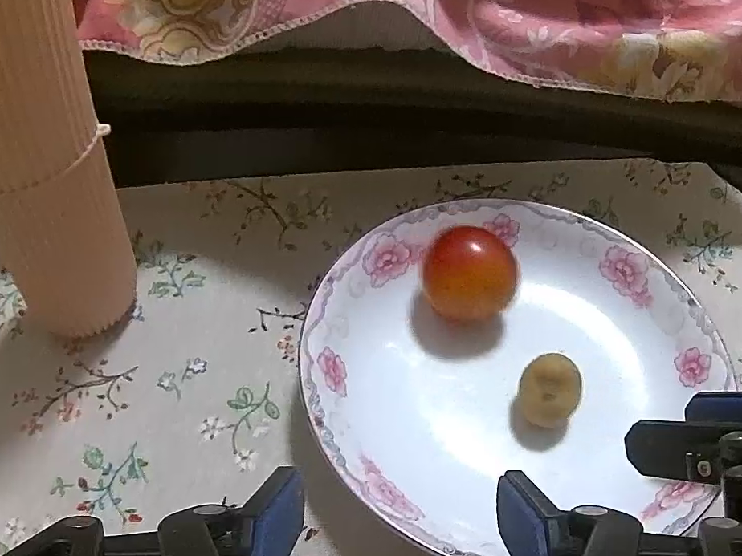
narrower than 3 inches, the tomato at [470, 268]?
yes
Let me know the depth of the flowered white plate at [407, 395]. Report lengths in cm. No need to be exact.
25
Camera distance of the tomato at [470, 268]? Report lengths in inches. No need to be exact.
10
